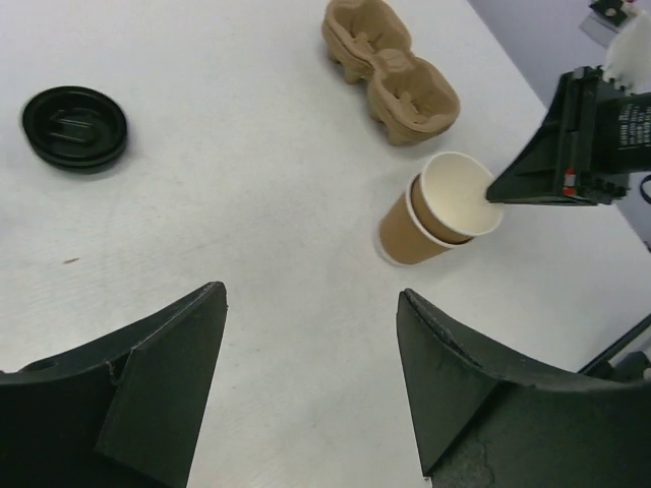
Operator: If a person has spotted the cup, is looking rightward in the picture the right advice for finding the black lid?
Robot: no
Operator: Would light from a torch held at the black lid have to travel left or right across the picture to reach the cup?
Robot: right
